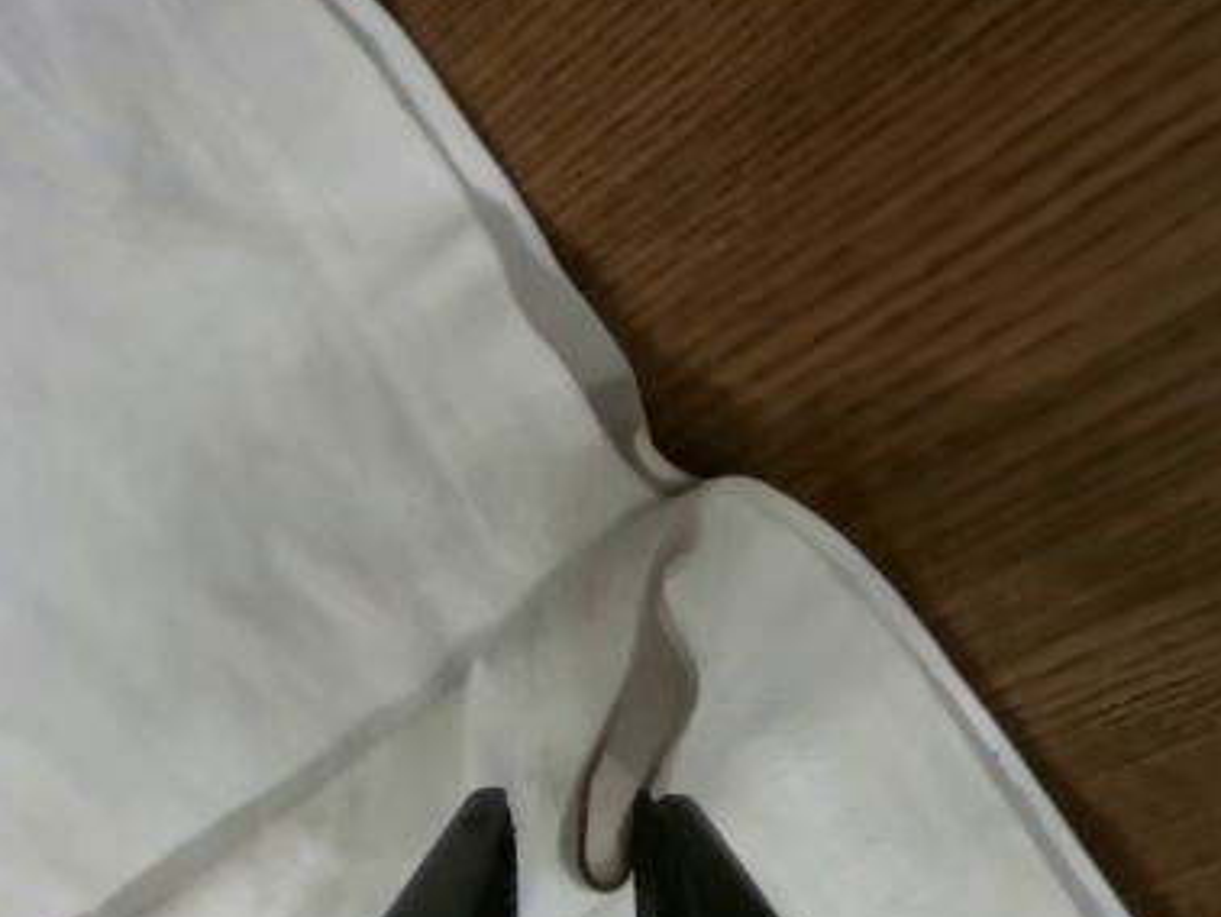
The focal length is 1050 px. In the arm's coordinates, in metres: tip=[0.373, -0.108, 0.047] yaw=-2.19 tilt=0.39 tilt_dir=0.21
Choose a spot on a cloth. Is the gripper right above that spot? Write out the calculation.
Cloth: pixel (130, 495)
Going straight down, the gripper lands at: (714, 637)
Gap right in the image ≈ -0.101 m
Gap up in the image ≈ 0.013 m
Image right, in the arm's axes = (cos(yaw), sin(yaw)) = (cos(-2.19), sin(-2.19)) = (-0.580, -0.814)
Image up, in the arm's axes = (-sin(yaw), cos(yaw)) = (0.814, -0.580)
Move = gap right * image right + gap up * image up = -0.101 * (-0.580, -0.814) + 0.013 * (0.814, -0.580) = (0.069, 0.075) m
Target = tip + move = (0.373, -0.108) + (0.069, 0.075) = (0.442, -0.033) m
Distance to move = sqrt(0.069^2 + 0.075^2) = 0.102 m
Lined up (within 0.02 m)? 0.102 >= 0.02, so no
